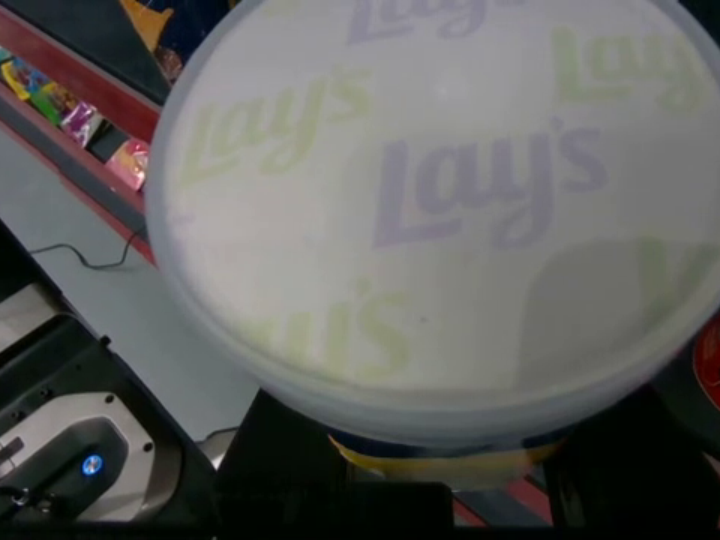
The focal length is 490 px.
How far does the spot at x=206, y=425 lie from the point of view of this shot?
It's 120.8 cm away.
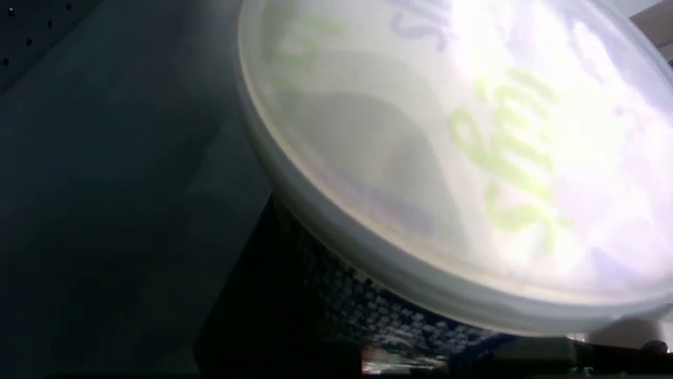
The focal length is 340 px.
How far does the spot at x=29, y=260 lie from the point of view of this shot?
It's 20.5 cm away.
